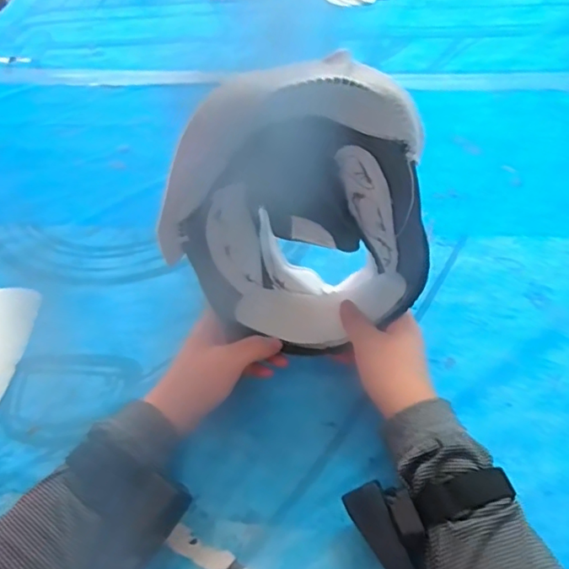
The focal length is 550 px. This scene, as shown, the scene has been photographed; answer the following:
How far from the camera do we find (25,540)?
1.263 ft

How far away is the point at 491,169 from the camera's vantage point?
66.6cm

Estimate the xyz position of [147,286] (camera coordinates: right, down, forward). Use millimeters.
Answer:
(-154, 2, 620)

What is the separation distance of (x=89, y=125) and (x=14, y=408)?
44.4 cm

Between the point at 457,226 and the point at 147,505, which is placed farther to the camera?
the point at 457,226

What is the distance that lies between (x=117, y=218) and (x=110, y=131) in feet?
0.634

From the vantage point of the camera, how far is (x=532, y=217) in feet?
2.021

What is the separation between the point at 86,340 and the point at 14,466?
0.454 ft

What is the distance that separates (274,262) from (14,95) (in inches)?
22.97

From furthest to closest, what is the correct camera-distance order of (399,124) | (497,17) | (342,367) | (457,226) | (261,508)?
(497,17), (457,226), (342,367), (261,508), (399,124)

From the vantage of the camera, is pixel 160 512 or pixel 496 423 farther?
pixel 496 423

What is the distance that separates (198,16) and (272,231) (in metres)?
0.698

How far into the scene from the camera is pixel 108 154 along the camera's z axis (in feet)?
2.458

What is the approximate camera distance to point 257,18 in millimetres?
1030

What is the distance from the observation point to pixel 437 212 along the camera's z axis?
62.2cm

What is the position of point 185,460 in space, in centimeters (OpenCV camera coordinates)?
(-8.5, 15.0, 46.7)

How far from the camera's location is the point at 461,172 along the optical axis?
66.3 centimetres

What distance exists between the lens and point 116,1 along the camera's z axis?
3.509 ft

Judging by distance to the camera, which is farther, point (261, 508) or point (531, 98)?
point (531, 98)

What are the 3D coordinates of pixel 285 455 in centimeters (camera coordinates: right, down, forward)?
(0.1, 14.7, 47.2)

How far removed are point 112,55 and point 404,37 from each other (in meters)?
0.500

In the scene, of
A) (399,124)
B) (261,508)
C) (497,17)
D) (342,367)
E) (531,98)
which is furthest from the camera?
(497,17)

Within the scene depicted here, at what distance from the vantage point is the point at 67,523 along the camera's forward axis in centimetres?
39.4
